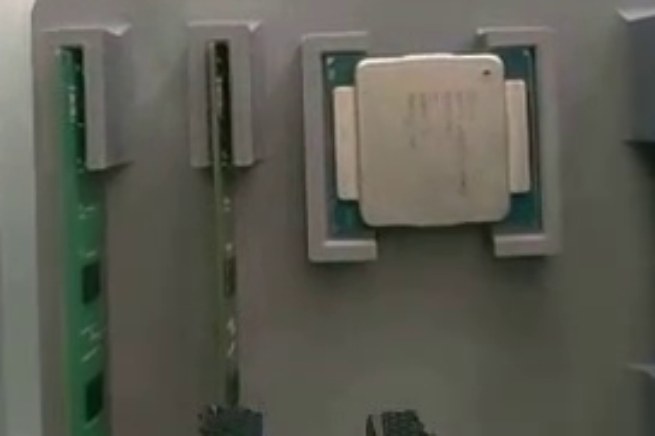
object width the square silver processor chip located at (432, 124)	37mm.
